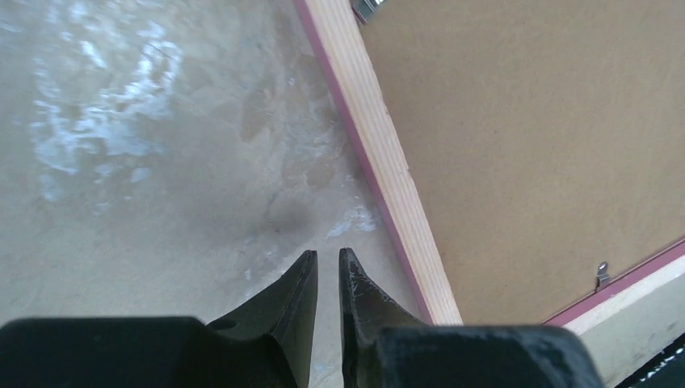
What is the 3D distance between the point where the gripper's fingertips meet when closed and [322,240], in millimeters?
24

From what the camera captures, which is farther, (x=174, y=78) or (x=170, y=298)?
(x=170, y=298)

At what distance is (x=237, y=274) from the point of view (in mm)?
165

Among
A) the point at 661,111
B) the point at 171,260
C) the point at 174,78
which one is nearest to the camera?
the point at 174,78

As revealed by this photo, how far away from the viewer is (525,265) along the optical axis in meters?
0.214

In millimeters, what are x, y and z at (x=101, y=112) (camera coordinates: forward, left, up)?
(131, 94, 32)

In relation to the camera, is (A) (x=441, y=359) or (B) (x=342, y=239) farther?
(B) (x=342, y=239)

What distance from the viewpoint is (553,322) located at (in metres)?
0.233

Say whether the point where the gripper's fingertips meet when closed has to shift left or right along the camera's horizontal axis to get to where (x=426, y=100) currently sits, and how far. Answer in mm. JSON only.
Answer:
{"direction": "right", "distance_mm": 45}

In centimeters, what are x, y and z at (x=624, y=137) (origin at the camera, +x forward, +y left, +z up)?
(20.0, -16.2, 3.5)

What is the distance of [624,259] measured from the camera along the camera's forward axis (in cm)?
23.4

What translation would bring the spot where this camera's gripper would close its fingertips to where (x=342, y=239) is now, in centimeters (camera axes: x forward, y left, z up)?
(2.6, -0.5, 0.4)

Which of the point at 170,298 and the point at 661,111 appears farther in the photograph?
the point at 661,111

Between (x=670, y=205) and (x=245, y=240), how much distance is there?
0.269 metres

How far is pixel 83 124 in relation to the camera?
13.1 cm

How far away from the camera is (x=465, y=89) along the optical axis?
166 millimetres

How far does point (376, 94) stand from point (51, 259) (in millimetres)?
151

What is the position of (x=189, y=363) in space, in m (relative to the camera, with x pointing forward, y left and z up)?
(0.033, 0.015, -0.016)

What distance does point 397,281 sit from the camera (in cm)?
19.0

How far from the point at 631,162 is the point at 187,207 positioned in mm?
250

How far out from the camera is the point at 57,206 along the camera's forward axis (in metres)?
0.137

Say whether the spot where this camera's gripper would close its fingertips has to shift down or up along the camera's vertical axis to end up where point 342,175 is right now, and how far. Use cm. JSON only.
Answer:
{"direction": "up", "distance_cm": 3.6}

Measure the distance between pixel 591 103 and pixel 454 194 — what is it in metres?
0.091

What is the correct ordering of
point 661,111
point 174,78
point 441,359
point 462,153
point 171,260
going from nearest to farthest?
point 441,359 < point 174,78 < point 171,260 < point 462,153 < point 661,111

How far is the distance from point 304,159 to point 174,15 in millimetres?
74

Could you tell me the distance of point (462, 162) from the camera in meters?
0.179

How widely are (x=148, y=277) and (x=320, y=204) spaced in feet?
0.275
